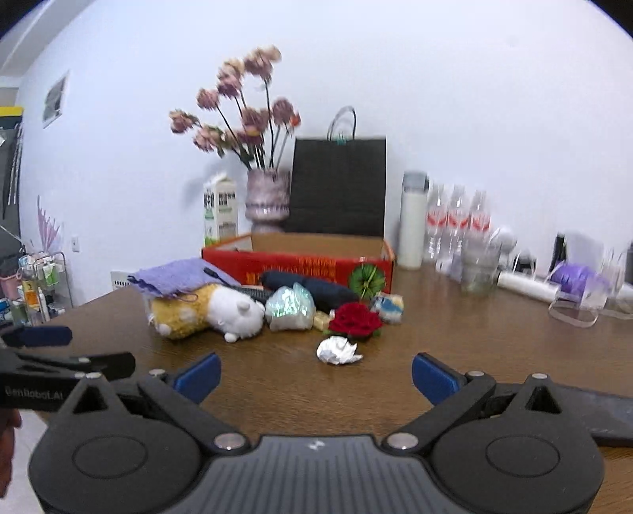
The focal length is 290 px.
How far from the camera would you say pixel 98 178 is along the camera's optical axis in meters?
1.08

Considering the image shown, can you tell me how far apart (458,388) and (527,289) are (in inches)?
23.21

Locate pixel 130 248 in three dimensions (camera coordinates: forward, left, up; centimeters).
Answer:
(112.0, 84.0, 16.7)

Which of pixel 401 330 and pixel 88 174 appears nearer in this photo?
pixel 401 330

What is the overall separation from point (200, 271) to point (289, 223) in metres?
0.45

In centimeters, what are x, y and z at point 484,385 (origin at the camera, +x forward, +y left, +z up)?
(7.7, -5.1, -3.1)

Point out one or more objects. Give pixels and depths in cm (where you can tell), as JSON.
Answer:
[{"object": "clear crinkled bag", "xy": [291, 307]}, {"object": "folded dark umbrella", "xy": [313, 289], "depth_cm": 39.6}, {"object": "red cardboard box", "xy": [301, 265], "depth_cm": 46.5}, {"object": "crumpled foil ball", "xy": [338, 351], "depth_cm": 28.6}, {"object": "red rose", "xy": [354, 320], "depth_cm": 33.3}]

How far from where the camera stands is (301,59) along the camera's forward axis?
736 millimetres

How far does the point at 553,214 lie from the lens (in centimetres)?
67.0

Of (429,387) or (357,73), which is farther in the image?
(357,73)

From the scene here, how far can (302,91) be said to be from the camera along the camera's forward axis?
0.77m

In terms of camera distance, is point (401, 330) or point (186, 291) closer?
point (186, 291)

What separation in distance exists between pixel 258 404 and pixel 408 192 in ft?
1.95

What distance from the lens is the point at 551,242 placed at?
27.32 inches

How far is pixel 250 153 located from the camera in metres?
0.75

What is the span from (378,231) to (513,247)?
39.5 centimetres

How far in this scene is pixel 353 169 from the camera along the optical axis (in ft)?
2.32

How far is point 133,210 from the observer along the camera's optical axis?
3.483ft
